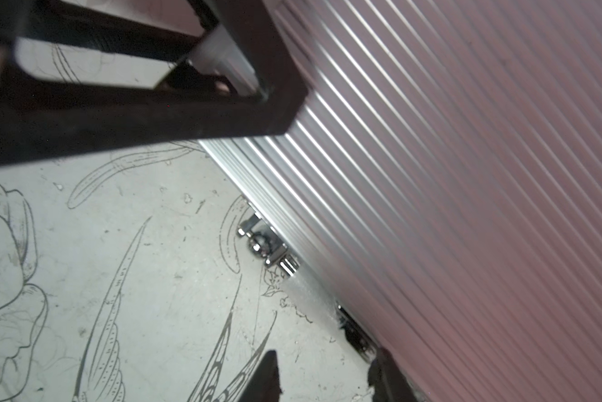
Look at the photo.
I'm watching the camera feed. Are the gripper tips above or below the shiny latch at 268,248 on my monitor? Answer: below
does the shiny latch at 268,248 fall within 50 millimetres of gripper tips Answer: no
